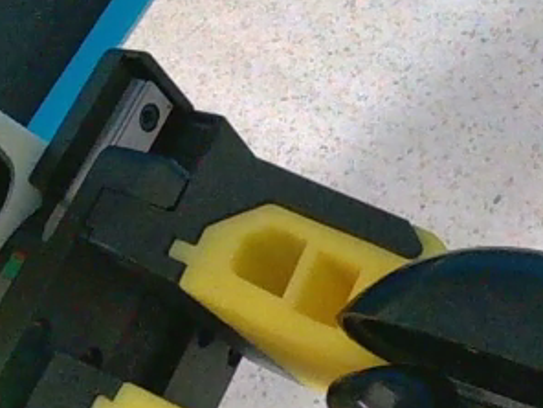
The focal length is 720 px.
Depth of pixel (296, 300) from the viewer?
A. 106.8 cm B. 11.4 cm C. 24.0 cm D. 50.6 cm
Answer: B. 11.4 cm
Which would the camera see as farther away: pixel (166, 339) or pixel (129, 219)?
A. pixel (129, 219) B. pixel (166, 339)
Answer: B. pixel (166, 339)
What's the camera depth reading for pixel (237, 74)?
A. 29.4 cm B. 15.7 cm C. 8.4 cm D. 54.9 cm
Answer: D. 54.9 cm
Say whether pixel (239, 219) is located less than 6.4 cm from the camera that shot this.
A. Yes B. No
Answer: B. No
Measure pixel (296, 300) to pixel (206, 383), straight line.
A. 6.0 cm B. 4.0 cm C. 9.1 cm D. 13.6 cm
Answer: A. 6.0 cm
